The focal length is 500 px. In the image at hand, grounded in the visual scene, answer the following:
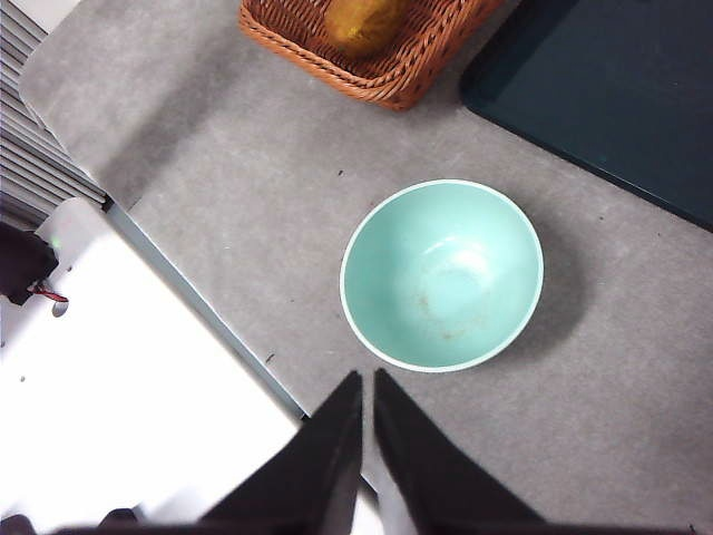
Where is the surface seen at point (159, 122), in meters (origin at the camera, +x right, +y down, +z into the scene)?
(-0.206, -0.144, 0.506)

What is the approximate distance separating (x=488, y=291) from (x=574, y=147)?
116 millimetres

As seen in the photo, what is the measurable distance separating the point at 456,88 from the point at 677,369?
0.829 feet

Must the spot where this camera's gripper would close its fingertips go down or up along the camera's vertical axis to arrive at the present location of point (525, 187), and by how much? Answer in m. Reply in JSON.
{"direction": "up", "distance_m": 0.084}

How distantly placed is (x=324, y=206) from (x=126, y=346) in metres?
0.20

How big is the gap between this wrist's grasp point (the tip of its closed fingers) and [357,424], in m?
0.02

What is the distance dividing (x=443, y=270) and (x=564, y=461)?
13.8 centimetres

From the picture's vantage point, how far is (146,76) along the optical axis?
538 millimetres

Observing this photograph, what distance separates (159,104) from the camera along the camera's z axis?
51.5cm

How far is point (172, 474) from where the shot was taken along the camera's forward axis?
36.5 cm

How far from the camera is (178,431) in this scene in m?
0.38

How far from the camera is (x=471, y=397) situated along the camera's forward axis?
0.32 meters

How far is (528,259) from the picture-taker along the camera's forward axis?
30.3 cm

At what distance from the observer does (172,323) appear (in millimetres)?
414

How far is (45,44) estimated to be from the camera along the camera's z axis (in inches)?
24.86

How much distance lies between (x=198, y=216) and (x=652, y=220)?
35.1cm

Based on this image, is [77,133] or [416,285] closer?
[416,285]

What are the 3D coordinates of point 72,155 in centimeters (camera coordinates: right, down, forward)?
(-30.9, -11.7, 53.4)

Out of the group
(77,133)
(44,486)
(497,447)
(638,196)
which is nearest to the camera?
(497,447)

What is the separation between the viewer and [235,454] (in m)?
0.35

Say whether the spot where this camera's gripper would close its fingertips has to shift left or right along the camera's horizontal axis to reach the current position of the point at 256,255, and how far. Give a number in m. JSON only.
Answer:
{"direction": "left", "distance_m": 0.089}

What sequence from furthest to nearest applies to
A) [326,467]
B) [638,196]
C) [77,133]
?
[77,133]
[638,196]
[326,467]

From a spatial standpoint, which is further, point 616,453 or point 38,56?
point 38,56

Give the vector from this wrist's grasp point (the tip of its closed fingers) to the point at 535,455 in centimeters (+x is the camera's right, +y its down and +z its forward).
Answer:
(9.7, 8.0, 16.9)

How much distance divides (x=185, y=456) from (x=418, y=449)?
1.094ft

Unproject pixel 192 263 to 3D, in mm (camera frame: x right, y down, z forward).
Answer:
(-148, -2, 429)

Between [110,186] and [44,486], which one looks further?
[110,186]
